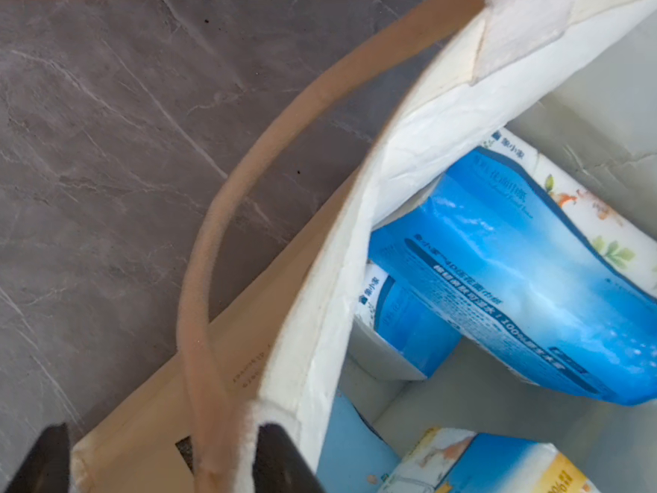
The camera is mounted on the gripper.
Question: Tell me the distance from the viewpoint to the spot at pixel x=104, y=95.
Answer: Approx. 407 mm.

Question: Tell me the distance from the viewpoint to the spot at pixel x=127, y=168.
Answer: Approx. 402 mm.

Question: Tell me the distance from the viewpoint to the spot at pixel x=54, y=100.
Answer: Approx. 391 mm.

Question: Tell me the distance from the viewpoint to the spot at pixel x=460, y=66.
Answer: Approx. 162 mm.

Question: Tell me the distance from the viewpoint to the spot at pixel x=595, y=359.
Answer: Approx. 296 mm.

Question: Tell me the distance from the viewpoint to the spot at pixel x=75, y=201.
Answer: Approx. 383 mm.

